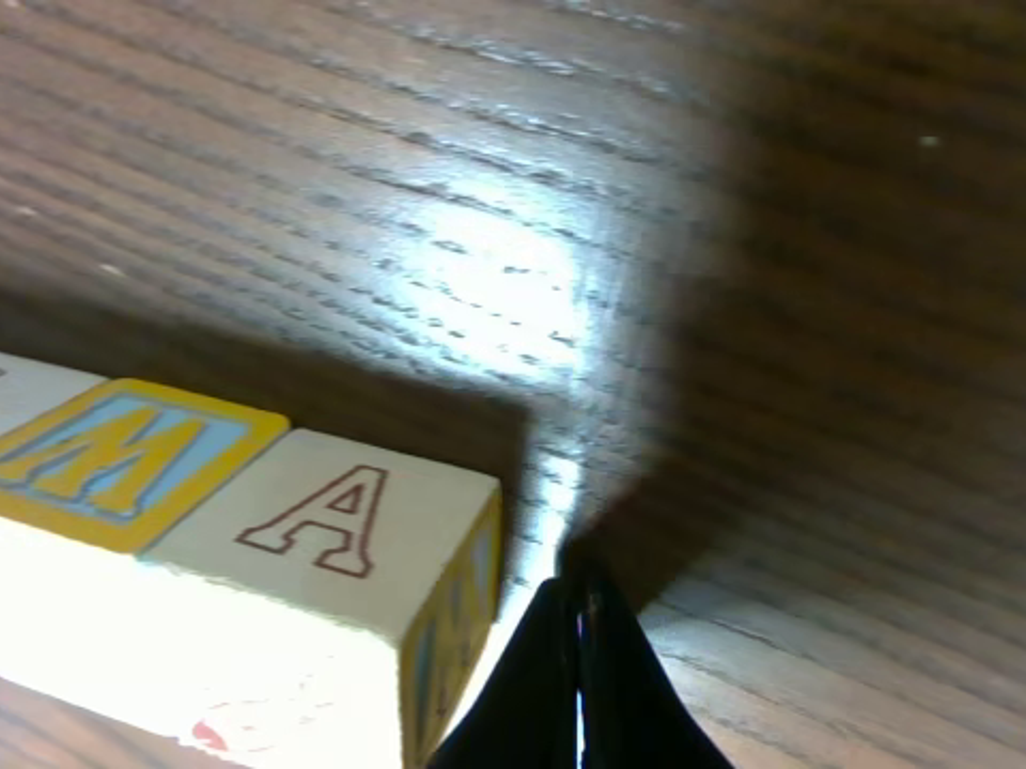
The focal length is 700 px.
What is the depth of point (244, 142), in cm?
7.8
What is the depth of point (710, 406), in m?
0.077
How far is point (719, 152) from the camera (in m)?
0.065
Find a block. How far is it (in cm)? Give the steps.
Location: (338, 547)
Endpoints: (179, 593), (495, 605)
Apparent span = √((495 − 179)² + (605 − 593)²) = 316 px
Physical span ≈ 3.9 cm
Distance from the camera = focal length × physical span / apparent span = 700 × 3.9 / 316 = 8.6 cm
